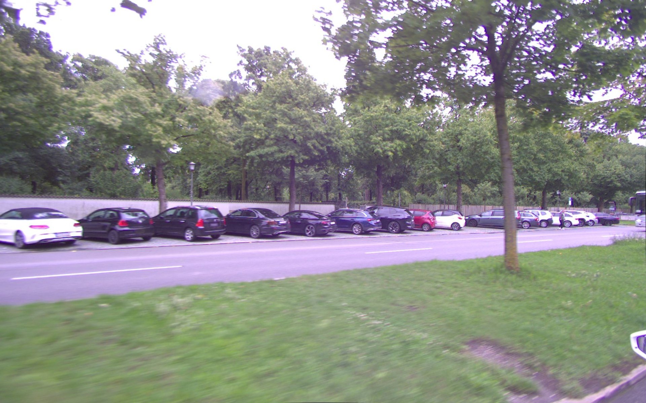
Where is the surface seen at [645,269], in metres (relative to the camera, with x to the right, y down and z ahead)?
(6.63, 1.32, 6.86)

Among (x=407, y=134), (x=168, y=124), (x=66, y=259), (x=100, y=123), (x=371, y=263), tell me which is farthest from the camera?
(x=407, y=134)

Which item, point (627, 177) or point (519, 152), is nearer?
point (519, 152)

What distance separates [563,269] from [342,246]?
725 centimetres

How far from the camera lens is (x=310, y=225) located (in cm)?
1819

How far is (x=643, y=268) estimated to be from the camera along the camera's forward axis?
7125mm

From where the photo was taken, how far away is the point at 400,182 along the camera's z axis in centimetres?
4403

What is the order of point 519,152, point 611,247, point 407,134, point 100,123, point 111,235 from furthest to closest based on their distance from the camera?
point 519,152 → point 407,134 → point 100,123 → point 111,235 → point 611,247

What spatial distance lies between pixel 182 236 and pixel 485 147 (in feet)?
83.2

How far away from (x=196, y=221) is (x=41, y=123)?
9754mm

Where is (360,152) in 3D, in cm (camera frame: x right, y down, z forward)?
(260, -368, 2490)

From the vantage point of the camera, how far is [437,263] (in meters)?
7.46

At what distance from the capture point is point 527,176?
3147cm

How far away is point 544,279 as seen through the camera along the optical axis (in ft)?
18.4

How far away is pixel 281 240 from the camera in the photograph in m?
15.5

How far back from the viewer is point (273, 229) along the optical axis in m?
16.5

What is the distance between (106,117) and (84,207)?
14917 mm

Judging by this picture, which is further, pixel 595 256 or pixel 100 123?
pixel 100 123

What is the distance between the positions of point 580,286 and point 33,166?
3544cm

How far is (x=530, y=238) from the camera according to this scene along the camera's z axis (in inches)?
652

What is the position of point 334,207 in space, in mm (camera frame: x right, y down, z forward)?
(1012, 419, 37117)

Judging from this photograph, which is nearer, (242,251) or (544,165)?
(242,251)

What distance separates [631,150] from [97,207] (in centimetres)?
6347
